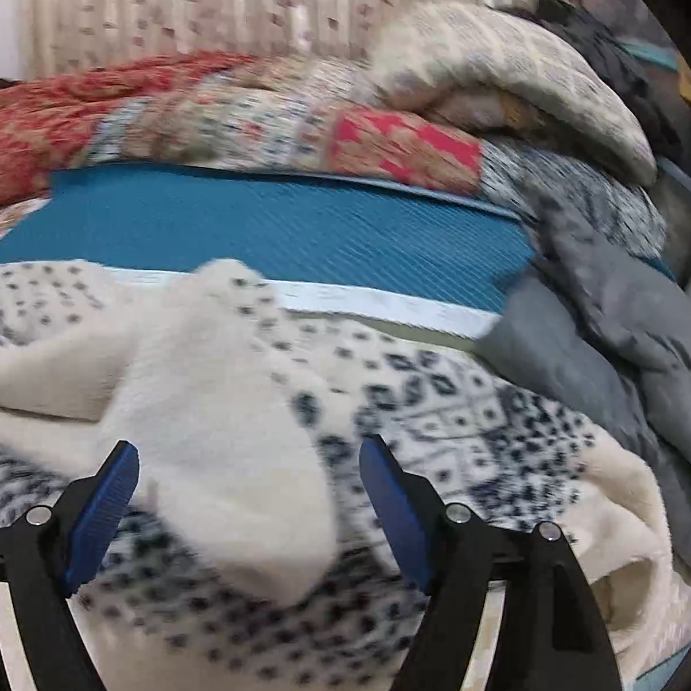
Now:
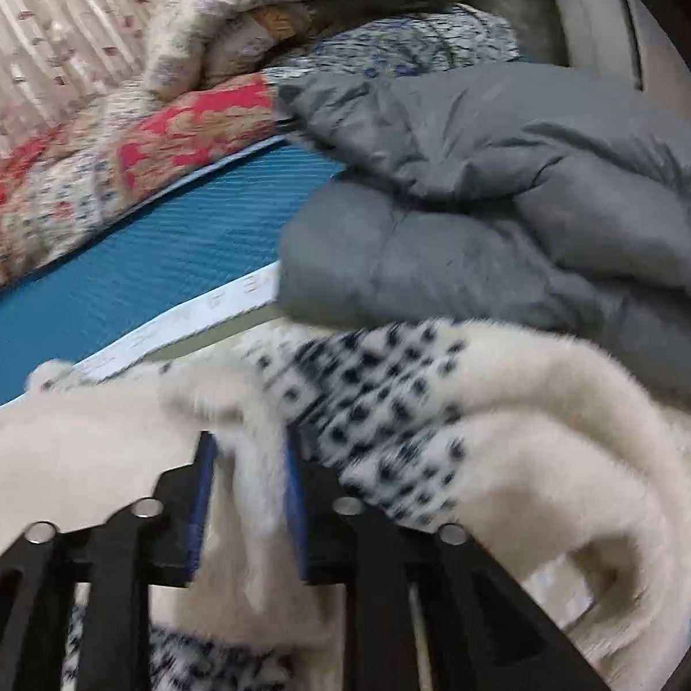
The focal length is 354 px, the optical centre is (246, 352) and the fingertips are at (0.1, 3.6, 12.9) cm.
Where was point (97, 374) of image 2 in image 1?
[282, 302]
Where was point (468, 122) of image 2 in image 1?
[636, 305]
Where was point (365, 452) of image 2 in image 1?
[531, 472]
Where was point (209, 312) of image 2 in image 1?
[406, 312]
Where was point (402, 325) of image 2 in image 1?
[565, 407]
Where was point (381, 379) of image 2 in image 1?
[547, 433]
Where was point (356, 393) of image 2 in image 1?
[529, 434]
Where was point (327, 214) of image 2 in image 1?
[538, 307]
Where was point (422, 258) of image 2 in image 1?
[585, 373]
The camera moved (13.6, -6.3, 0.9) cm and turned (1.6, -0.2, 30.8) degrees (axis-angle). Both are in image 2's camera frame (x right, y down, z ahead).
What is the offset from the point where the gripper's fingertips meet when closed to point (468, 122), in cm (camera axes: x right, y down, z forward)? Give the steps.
Same point in image 1: (636, 305)
Lens distortion: too large to triangulate
Estimated depth ≈ 13.8 cm
Right of the camera ≈ 12.5 cm
Down from the camera ≈ -13.0 cm
From the fingertips = (right, down, depth) − fingertips = (12.5, -13.0, 13.8) − (0.1, 3.6, 12.9) = (12.4, -16.6, 0.9) cm
Is that point where the fingertips would close? no
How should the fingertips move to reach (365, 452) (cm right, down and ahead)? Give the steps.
Same point in image 1: (531, 472)
Lens distortion: too large to triangulate
Estimated depth ≈ 14.4 cm
Right of the camera ≈ 5.2 cm
Down from the camera ≈ 4.4 cm
From the fingertips = (right, down, depth) − fingertips = (5.2, 4.4, 14.4) − (0.1, 3.6, 12.9) = (5.1, 0.8, 1.5) cm
Is that point where the fingertips would close? no
